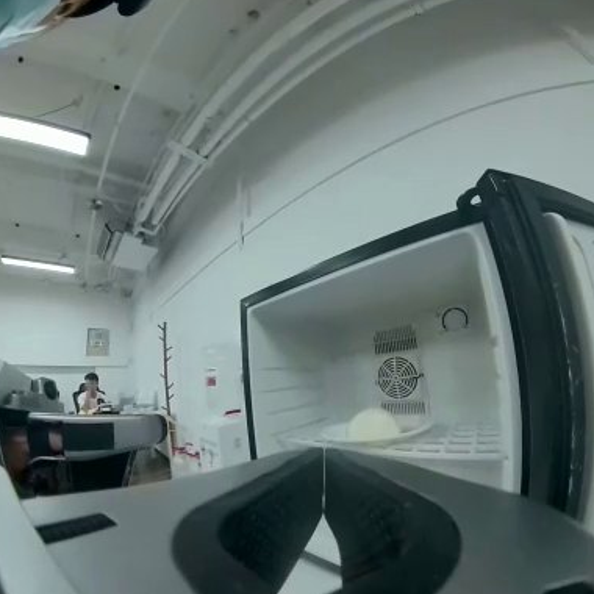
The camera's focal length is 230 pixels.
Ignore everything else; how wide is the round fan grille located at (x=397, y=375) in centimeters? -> It measures about 7.8 centimetres.
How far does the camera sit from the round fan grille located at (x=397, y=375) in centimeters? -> It's 43.6 centimetres away.
